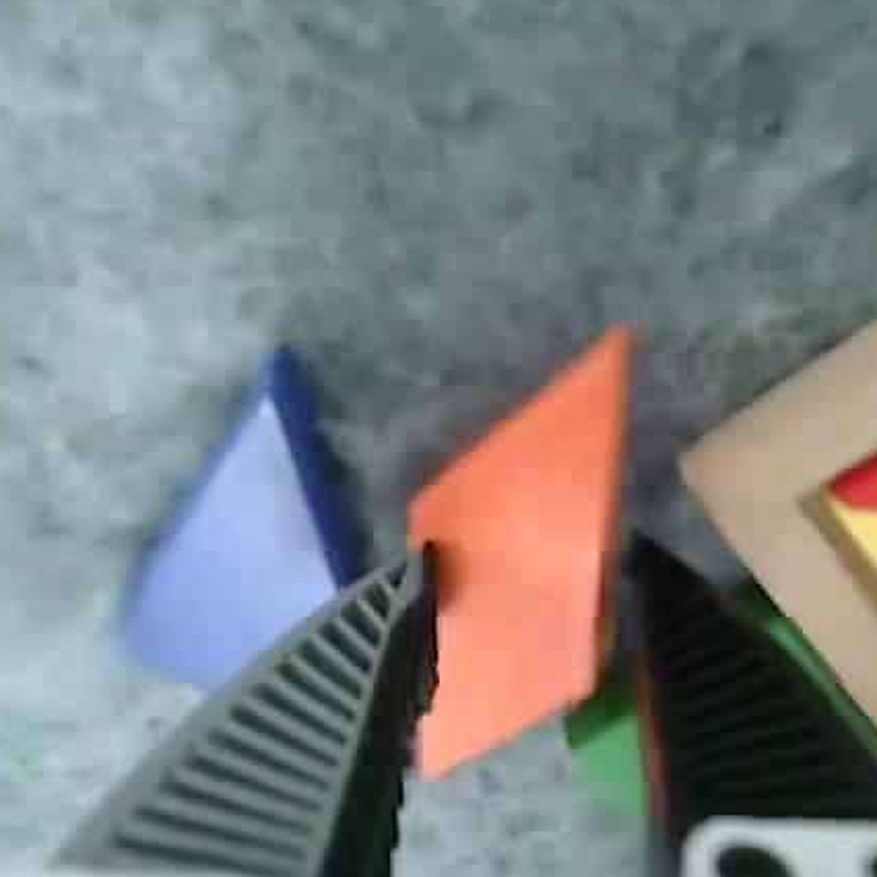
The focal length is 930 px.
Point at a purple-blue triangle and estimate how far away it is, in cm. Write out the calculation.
Pixel: (252, 554)
Edges: (190, 490), (342, 585)
Size in the image = sqrt((342 - 190)^2 + (585 - 490)^2) = 179 px
True size: about 2.1 cm
Depth = focal length * true size / size in the image = 930 * 2.1 / 179 = 10.9 cm
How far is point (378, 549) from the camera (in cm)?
12.4
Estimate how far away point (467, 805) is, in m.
0.149
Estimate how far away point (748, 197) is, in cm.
10.4
